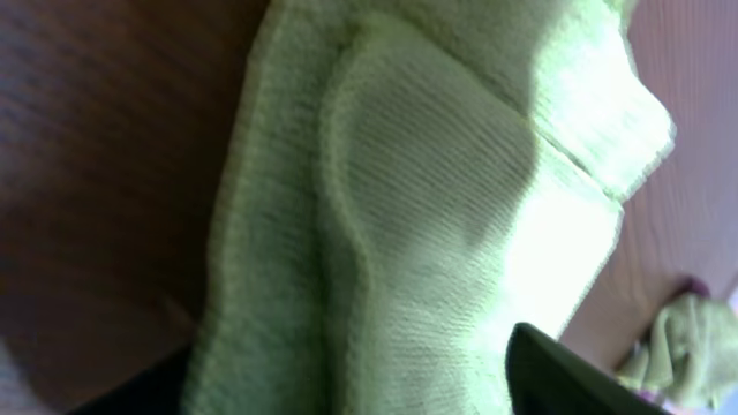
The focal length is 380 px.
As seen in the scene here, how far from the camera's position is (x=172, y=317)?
0.09m

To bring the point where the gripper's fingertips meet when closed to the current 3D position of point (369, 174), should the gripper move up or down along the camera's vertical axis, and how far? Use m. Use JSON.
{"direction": "up", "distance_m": 0.042}

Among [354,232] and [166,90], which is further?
[354,232]

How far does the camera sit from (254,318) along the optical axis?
3.13 inches

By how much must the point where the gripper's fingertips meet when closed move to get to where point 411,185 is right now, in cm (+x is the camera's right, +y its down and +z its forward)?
(1.1, -4.0, 0.1)

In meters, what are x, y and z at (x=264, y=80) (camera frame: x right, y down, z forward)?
(-0.021, -0.025, 0.073)

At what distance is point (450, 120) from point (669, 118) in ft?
0.66

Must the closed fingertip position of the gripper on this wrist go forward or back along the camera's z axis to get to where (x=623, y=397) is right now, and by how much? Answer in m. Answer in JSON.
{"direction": "back", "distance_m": 0.036}

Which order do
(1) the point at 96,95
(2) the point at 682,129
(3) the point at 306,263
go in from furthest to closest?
(2) the point at 682,129 → (3) the point at 306,263 → (1) the point at 96,95

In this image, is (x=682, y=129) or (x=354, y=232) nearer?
(x=354, y=232)

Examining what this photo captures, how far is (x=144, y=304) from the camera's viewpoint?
0.08 meters

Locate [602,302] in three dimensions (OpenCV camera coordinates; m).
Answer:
(0.181, 0.074, 0.291)

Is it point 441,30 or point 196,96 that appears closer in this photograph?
point 196,96

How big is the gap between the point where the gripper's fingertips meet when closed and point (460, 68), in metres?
0.07

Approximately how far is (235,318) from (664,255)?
0.42m

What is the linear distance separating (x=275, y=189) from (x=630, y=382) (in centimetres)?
50.7

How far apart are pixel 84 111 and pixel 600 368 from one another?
463 mm

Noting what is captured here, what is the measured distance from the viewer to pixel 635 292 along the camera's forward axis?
34.5cm

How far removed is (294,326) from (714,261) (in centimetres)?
71.9

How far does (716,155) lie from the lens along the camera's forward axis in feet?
1.05

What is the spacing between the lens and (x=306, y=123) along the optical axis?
0.08 m

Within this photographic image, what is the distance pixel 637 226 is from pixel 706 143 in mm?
97

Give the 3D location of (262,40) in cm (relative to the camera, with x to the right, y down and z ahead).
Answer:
(-2.1, -3.2, 7.2)

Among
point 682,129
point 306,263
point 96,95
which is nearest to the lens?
point 96,95

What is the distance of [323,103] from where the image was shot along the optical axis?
3.11 inches

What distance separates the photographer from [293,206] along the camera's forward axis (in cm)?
8.2

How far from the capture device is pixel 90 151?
0.209 feet
